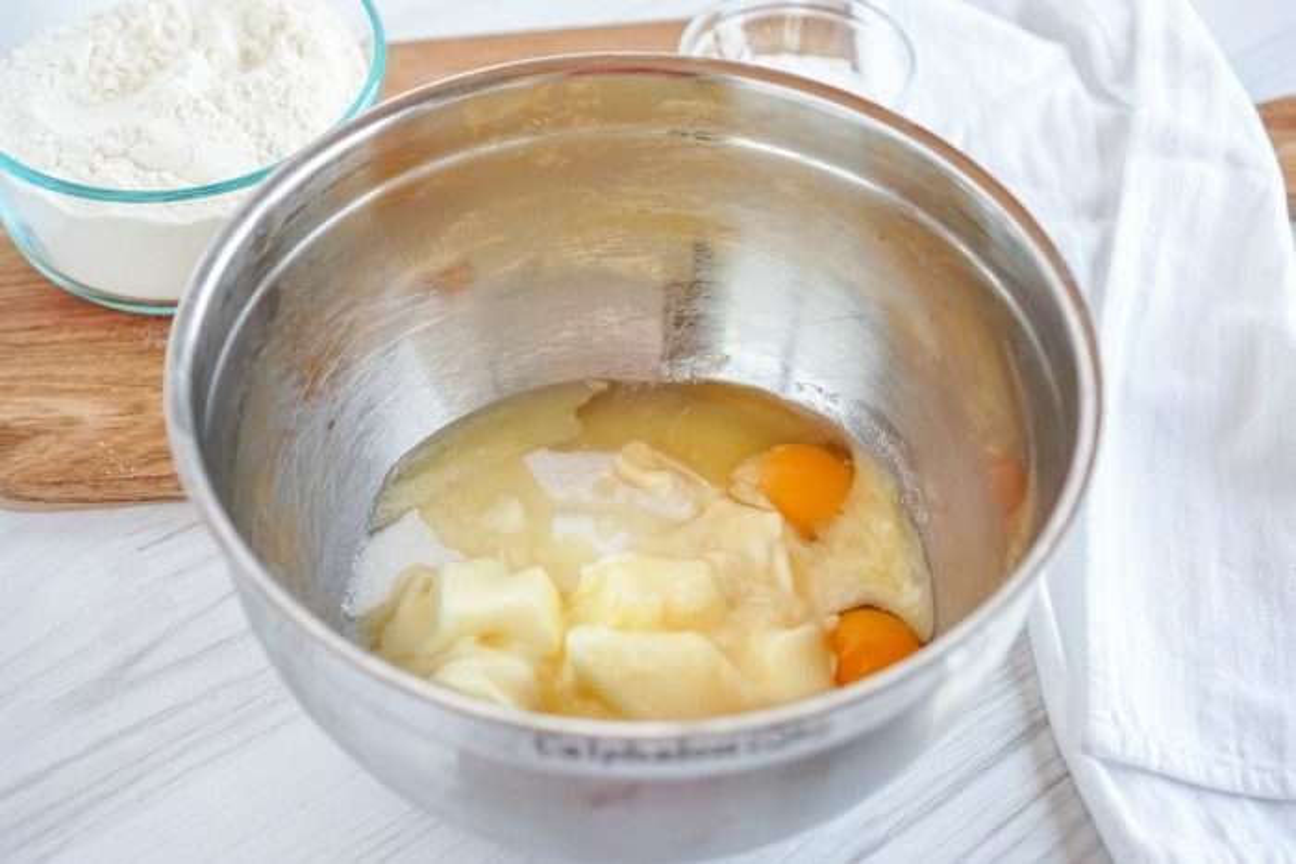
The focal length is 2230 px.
how far apart the butter chunk at (474,611) and the egg yolk at (804,483)
Use metres.

0.110m

How much distance separates the camera from the egg yolk at (804,483), in metres?

0.615m

Distance of the butter chunk at (474,611) from the lens, in metres?

0.553m

